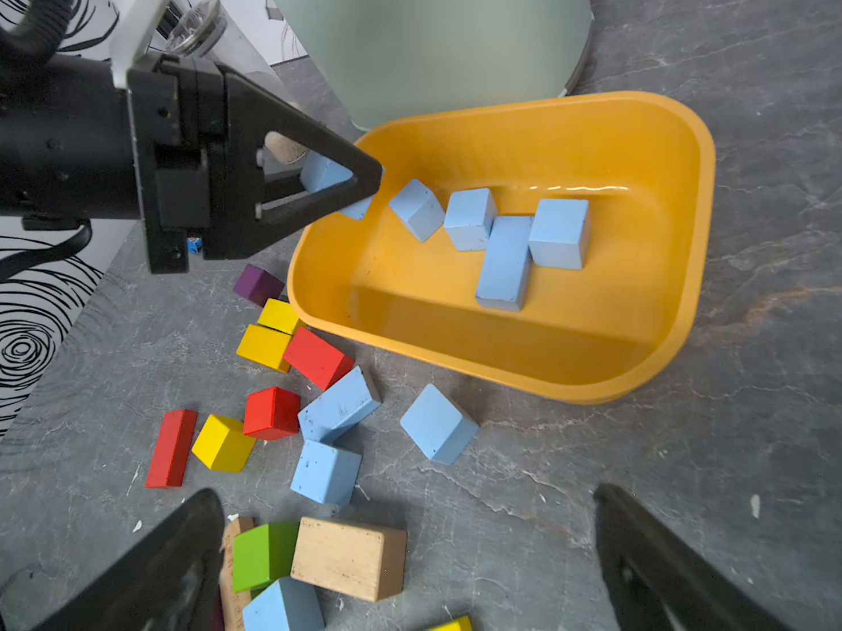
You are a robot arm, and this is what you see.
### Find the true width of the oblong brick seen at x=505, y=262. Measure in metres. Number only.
0.030

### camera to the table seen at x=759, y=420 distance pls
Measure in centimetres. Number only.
18.0

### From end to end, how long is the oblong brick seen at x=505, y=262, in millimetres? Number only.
63

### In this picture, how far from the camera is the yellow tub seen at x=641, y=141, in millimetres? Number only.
221

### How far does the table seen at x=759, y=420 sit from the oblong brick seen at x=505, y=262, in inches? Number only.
5.7

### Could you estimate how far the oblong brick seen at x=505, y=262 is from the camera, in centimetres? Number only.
25.5

